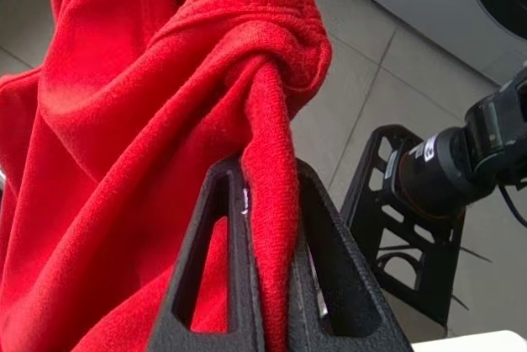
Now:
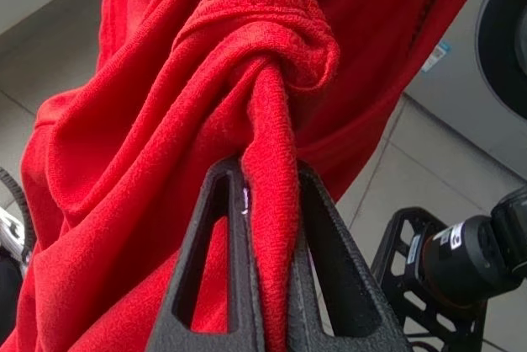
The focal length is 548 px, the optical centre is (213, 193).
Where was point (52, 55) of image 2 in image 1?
out of view
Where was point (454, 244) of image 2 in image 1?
[427, 156]
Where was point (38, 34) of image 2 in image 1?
out of view
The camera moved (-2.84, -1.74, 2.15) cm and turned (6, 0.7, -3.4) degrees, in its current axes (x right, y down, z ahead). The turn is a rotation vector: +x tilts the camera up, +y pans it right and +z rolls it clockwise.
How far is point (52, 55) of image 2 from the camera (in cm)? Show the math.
Same point in image 1: out of view, so can't triangulate
Estimated depth ≈ 119.7 cm
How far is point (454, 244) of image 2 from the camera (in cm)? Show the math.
Same point in image 1: (427, 156)
Lens distortion: small
Corrected for the turn = (427, 156) rotated by (-6, -0.7, 3.4) degrees = (419, 226)
Shift in x = 419 − 454 = -35 px
Pixels from centre = 419 − 213 = 206 px
Depth = (focal length × move right − pixels from centre × move ahead) ÷ shift = (548 × (-2.84) − 206 × 2.15) ÷ (-35) = (-1556.32 − 442.9) ÷ (-35) = -1999.22 ÷ (-35) = 57.1 cm
